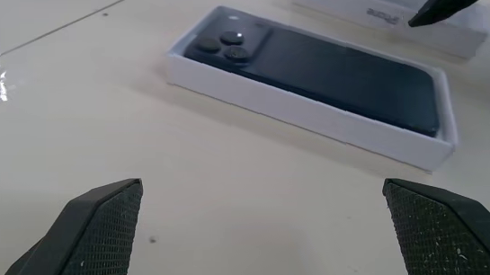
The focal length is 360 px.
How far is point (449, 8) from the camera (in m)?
0.250
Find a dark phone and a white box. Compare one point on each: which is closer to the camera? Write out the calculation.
Dark phone: at (247, 57), depth ≈ 21.2 cm
White box: at (386, 8), depth ≈ 31.4 cm
Depths: 21.2 < 31.4
Closer to the camera: dark phone
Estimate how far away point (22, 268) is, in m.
0.060
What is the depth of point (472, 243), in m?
0.065
